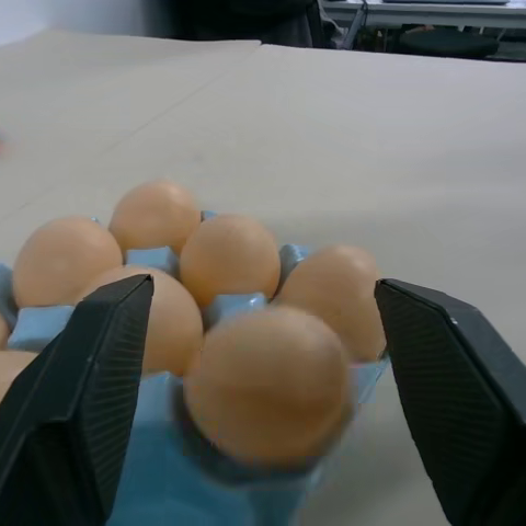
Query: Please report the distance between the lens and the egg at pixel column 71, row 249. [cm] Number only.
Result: 16.8
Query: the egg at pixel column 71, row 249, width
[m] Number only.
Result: 0.044
